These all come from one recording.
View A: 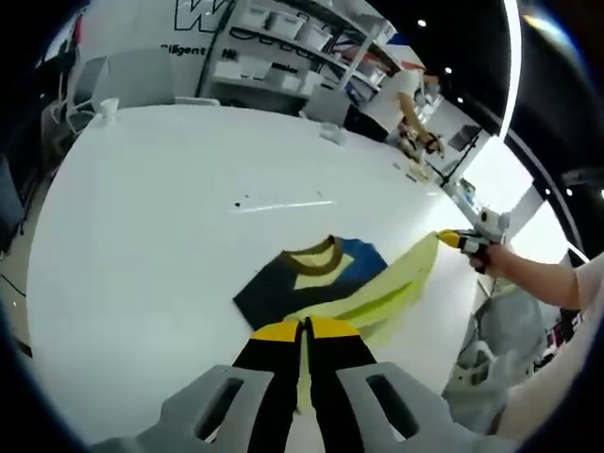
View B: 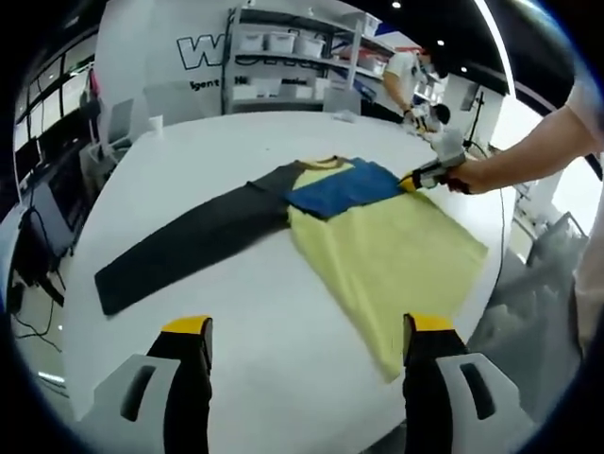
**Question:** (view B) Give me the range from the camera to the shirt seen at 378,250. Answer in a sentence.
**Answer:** The camera depth at the shirt seen at 378,250 is 272mm.

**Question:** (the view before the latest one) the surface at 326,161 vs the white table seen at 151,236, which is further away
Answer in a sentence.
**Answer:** Checking the surface at 326,161 against the white table seen at 151,236, the farther from the camera turns out to be the surface at 326,161.

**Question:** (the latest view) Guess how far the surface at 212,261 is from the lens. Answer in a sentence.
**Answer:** The camera depth at the surface at 212,261 is 225mm.

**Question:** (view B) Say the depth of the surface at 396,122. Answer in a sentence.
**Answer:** The surface at 396,122 is at a depth of 1411mm.

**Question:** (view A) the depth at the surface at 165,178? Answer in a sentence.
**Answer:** The distance from the camera to the surface at 165,178 is 329mm.

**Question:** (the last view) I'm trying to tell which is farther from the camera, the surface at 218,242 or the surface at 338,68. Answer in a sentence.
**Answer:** Of the surface at 218,242 and the surface at 338,68, the camera is farther from the surface at 338,68.

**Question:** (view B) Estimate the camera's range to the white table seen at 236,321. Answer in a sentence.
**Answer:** The range from the camera to the white table seen at 236,321 is 178mm.

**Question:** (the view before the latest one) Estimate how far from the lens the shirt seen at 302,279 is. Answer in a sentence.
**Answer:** The shirt seen at 302,279 has a depth from the camera of 318mm.

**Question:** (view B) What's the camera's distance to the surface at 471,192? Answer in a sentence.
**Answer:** The camera is separated from the surface at 471,192 by 320mm.

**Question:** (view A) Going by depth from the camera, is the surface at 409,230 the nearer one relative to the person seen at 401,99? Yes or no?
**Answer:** yes

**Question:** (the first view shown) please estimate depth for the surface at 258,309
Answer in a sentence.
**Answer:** Along the camera's viewing axis, the surface at 258,309 is 253mm out.

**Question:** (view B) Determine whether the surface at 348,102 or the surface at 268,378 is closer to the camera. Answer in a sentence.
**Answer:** Depth-wise, of the surface at 348,102 and the surface at 268,378, the nearer is the surface at 268,378.

